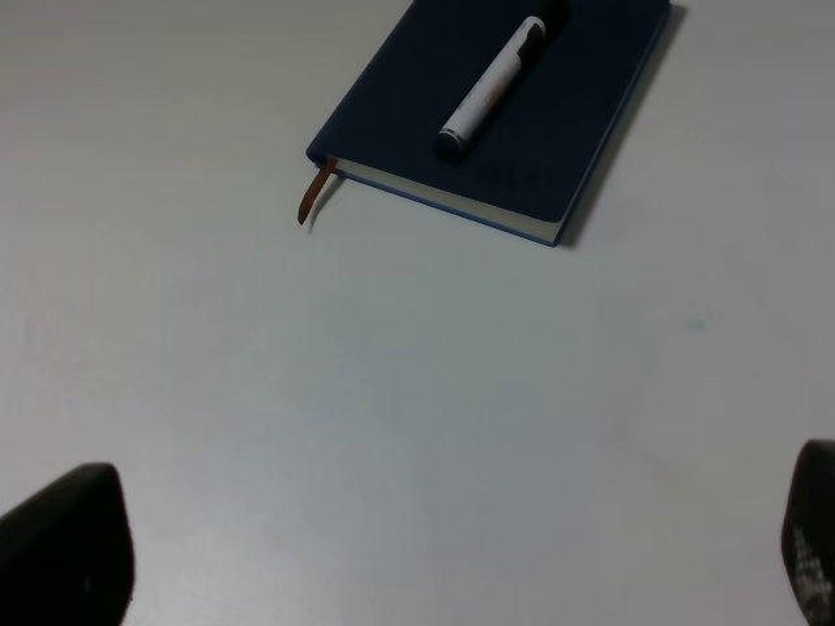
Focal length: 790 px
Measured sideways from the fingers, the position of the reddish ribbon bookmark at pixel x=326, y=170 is 5.6 cm to the left.
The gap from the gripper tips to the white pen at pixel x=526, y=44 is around 38.3 cm.
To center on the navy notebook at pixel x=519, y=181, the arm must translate right.
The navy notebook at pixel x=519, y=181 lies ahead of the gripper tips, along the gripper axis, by 31.1 cm.
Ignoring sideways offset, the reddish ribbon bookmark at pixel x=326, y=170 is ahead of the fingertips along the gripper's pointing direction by 33.5 cm.
